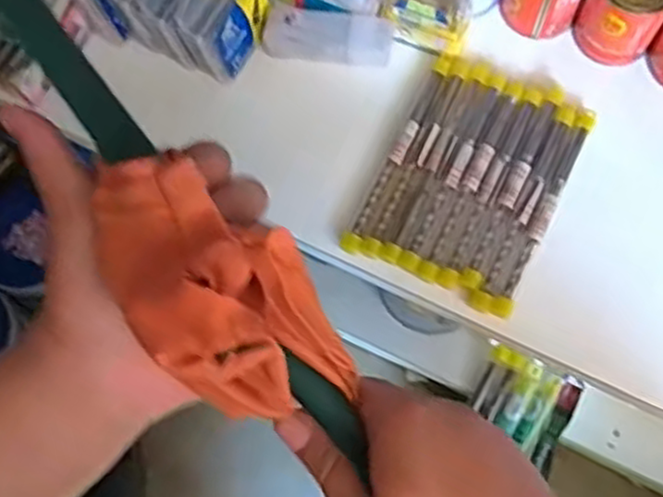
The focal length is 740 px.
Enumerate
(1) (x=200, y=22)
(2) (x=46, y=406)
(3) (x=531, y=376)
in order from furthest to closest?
(3) (x=531, y=376), (1) (x=200, y=22), (2) (x=46, y=406)

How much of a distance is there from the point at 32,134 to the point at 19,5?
5.2cm

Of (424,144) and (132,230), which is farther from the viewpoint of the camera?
(424,144)

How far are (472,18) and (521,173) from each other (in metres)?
0.133

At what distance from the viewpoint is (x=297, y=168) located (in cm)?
51.0

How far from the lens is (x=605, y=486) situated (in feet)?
2.603

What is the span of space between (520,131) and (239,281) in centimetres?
31.8

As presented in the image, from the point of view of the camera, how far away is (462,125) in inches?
20.34

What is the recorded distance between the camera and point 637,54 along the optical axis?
0.525 m

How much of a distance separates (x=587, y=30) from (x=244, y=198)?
1.079ft

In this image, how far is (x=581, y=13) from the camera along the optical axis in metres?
0.525

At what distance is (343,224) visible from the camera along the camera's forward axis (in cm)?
50.2

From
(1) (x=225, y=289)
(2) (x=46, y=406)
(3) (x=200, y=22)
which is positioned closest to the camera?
(1) (x=225, y=289)

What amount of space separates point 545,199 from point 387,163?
110 mm

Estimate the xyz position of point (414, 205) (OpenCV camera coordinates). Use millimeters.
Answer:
(57, -29, 503)

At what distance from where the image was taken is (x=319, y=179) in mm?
509

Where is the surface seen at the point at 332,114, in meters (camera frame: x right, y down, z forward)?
(0.001, -0.096, 0.526)

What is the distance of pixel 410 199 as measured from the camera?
505mm

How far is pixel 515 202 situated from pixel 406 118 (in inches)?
3.82

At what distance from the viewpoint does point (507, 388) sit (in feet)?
2.447

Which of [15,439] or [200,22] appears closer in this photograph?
[15,439]

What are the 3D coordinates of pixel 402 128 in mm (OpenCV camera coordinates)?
(50, -84, 518)

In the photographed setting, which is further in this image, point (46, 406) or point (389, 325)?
point (389, 325)
